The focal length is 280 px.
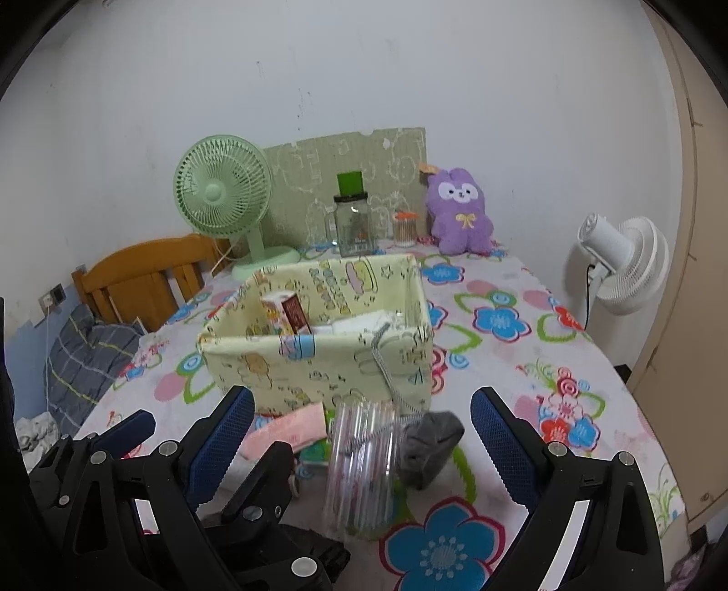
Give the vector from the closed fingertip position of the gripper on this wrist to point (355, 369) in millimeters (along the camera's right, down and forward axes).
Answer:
(-6, 7, 78)

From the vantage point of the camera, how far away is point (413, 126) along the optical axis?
1.817 feet

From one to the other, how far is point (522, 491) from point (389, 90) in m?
0.73

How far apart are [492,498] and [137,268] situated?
3.628 ft

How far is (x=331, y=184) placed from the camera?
0.65 m

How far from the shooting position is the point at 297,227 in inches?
27.73

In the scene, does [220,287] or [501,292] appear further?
[220,287]

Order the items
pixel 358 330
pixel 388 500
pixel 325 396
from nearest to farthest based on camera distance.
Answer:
pixel 388 500 → pixel 325 396 → pixel 358 330

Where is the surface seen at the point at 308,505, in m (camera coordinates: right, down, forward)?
(-0.041, 0.148, 0.174)

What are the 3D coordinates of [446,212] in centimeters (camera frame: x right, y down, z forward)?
(17.8, -21.0, 54.7)

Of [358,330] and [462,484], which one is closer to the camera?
[462,484]

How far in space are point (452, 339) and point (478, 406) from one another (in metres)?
0.23

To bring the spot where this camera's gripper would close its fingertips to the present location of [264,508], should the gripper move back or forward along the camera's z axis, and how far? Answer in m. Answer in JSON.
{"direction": "back", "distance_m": 0.052}

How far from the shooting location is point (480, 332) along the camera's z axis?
0.33 m

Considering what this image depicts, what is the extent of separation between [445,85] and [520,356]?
0.63 metres

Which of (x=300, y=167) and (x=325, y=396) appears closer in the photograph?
(x=325, y=396)

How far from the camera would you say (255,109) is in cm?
53.8

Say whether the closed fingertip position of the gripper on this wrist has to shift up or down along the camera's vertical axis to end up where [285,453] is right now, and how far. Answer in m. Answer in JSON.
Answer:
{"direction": "down", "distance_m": 0.026}

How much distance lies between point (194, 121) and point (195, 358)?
0.66 metres

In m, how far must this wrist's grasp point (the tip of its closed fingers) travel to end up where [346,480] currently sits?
0.08

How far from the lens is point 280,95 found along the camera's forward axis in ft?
1.71

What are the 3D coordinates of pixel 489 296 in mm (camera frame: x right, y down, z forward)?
(196, -23, 400)

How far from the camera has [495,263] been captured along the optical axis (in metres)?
0.50

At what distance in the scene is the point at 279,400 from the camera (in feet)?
0.77

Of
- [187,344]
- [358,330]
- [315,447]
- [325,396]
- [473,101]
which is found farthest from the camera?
[473,101]

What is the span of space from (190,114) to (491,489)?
0.96 meters

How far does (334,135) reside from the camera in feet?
1.90
